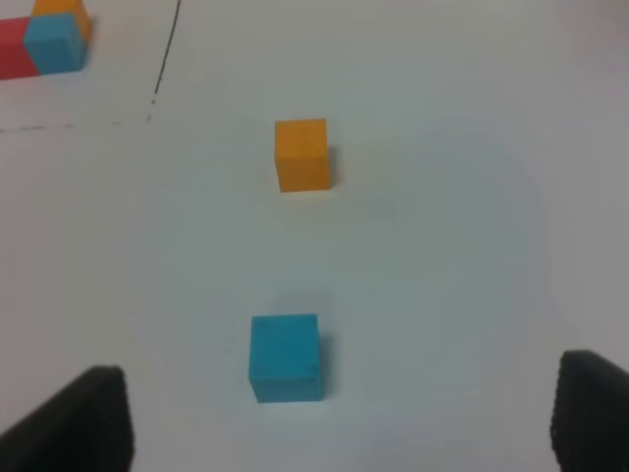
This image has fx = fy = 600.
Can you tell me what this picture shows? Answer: A pale tabletop with several coloured blocks on it and two dark gripper fingers at the bottom corners.
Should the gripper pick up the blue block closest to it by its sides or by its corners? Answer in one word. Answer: Sides
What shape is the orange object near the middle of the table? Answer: A rectangular block
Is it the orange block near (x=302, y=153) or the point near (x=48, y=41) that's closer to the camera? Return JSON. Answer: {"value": "orange block"}
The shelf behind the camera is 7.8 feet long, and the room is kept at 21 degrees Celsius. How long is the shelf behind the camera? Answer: The shelf behind the camera is 7.8 feet long.
